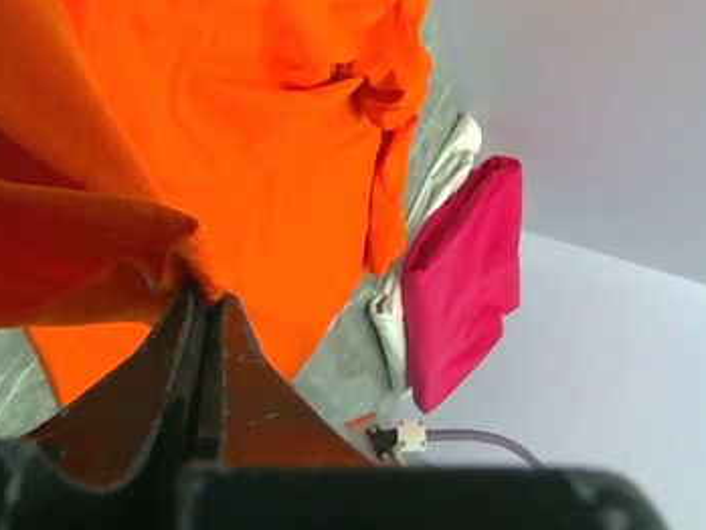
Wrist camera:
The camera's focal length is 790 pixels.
Query: From point <557, 81>, how far is point <605, 100>, in cm?
Result: 4.5
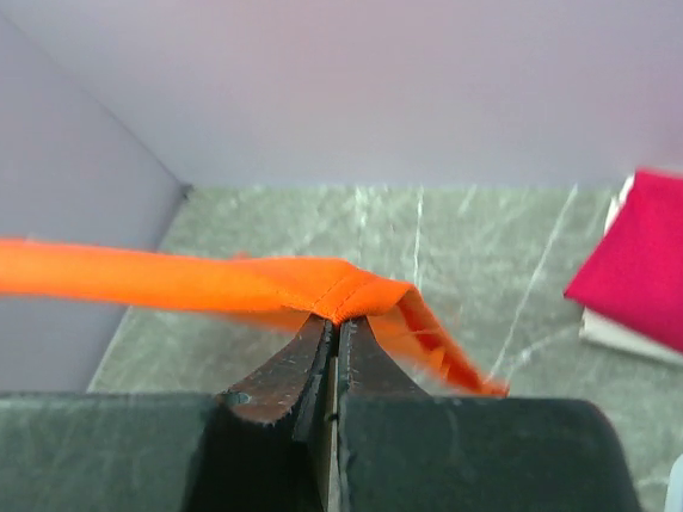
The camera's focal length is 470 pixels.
Query: From point <648, 246>, how far is point <0, 326>, in cm?
Result: 96.9
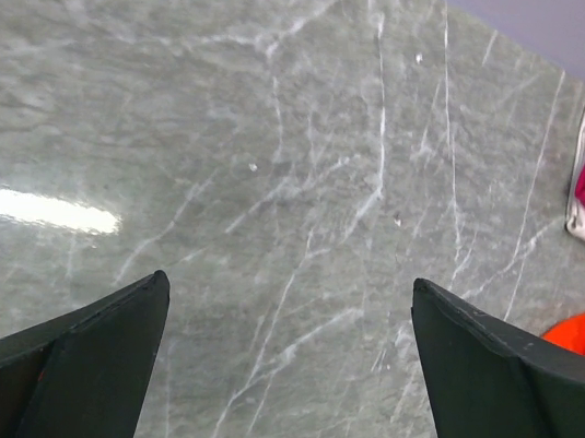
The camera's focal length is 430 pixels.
Query: From point <270, 318>, how far is point <139, 434>, in cm?
Result: 14.5
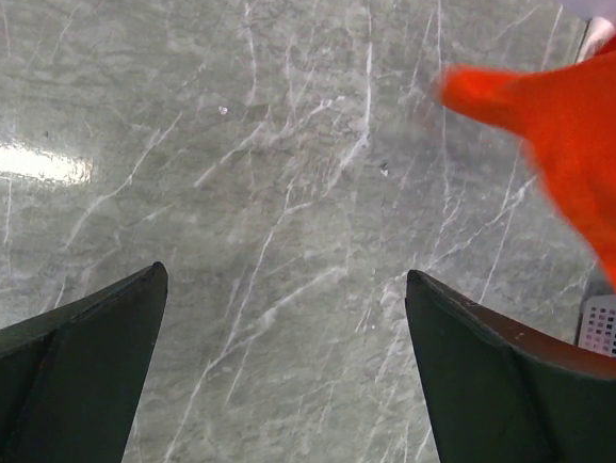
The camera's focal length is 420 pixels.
Query: From point <508, 428>, how far is point <470, 346>, in cm?
Result: 2.0
